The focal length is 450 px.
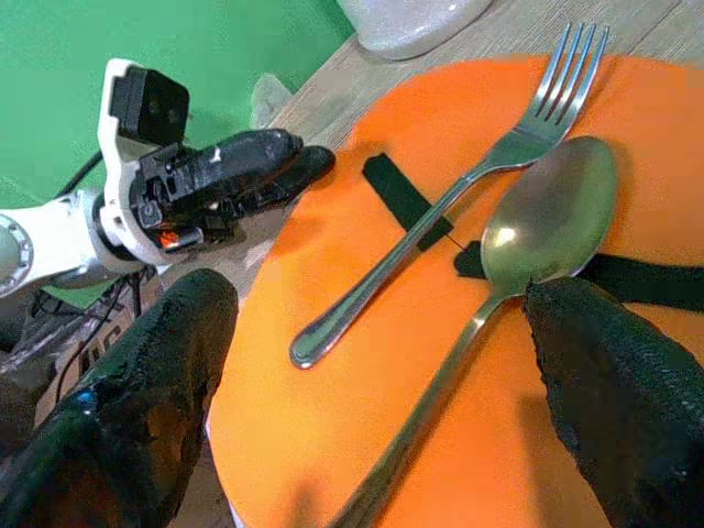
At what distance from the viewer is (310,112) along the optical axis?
1.174ft

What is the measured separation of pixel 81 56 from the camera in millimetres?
331

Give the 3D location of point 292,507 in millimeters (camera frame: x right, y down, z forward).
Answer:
(-23, 95, 169)

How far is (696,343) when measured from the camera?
0.121m

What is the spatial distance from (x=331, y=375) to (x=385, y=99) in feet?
0.551

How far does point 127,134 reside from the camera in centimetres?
25.9

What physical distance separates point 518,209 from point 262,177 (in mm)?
128

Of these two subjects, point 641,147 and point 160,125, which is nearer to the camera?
point 641,147

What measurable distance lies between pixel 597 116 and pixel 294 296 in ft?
0.538

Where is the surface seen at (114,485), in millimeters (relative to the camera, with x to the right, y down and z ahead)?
(-32, 31, 60)

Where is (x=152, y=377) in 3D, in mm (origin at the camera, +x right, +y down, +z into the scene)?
(-29, 17, 64)

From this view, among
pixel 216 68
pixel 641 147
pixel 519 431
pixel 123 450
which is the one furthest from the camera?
pixel 216 68

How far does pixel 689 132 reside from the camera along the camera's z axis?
152mm

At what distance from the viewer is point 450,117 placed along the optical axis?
0.774ft

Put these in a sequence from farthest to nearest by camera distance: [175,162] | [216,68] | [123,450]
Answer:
[216,68]
[175,162]
[123,450]

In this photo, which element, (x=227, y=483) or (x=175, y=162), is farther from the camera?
(x=175, y=162)

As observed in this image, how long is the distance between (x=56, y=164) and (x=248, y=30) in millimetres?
192

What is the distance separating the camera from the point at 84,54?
13.00 inches

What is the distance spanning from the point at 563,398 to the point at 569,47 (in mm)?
180

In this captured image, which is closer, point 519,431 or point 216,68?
point 519,431

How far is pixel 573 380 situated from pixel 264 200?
220mm

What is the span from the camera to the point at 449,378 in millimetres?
159

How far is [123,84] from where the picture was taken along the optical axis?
254mm
